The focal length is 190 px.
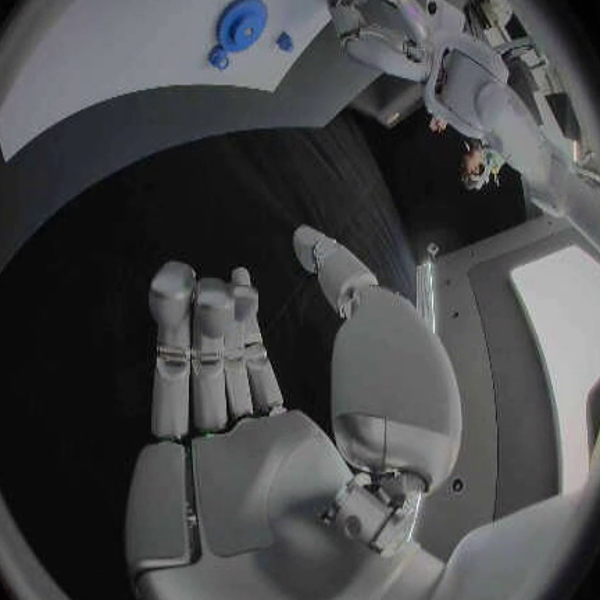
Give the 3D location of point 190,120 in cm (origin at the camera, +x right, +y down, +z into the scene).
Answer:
(-16.0, -22.1, 20.4)

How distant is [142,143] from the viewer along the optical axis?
0.163 meters

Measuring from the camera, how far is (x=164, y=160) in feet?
0.761

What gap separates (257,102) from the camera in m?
0.279

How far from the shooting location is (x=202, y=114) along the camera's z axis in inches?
8.32

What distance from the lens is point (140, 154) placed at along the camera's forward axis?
175 millimetres

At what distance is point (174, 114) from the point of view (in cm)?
17.1

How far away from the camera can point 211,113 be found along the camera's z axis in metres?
0.225

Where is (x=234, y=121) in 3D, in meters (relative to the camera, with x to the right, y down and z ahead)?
(-0.122, -0.279, 0.287)

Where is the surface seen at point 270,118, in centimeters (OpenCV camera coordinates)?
(-6.5, -34.8, 36.6)

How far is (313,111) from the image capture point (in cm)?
47.0

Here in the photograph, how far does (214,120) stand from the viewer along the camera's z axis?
244 mm
